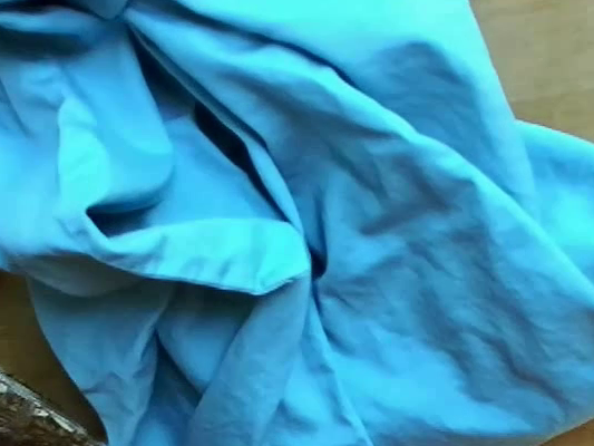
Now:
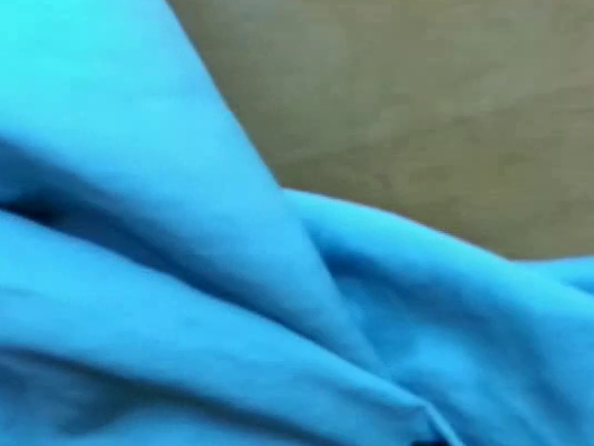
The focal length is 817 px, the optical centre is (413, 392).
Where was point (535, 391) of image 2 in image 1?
out of view
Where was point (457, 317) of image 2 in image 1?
[584, 172]
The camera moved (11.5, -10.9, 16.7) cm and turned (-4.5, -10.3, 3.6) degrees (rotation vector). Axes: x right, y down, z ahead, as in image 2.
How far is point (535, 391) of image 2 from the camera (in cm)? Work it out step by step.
Match in image 1: out of view, so can't triangulate
Estimated depth ≈ 14.4 cm
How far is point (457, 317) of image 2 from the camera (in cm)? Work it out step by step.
Match in image 1: (584, 172)
Lens distortion: small
With the camera's turn undone = (584, 172) rotated by (4.5, 10.3, -3.6) degrees = (734, 71)
Shift in x = 734 - 457 = 277 px
Pixels from centre = 734 - 413 = 321 px
Depth = (focal length · move right - pixels from centre · move ahead) / shift = (817 · 11.5 - 321 · 16.7) / 277 = (9395.5 - 5360.7) / 277 = 4034.8 / 277 = 14.6 cm
